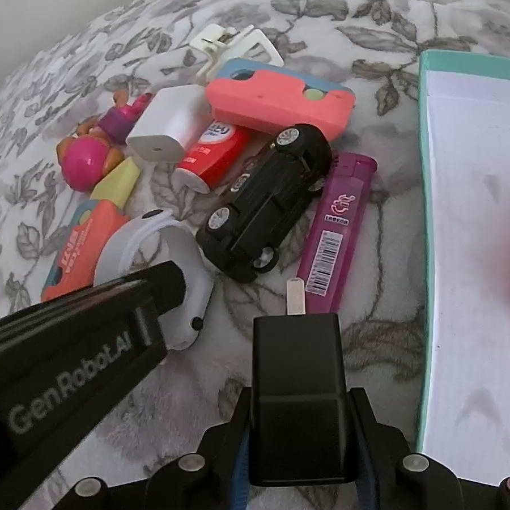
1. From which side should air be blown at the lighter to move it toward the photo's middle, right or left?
Right.
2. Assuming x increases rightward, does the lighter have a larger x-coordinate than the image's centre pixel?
Yes.
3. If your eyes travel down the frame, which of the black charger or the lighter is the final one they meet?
The black charger.
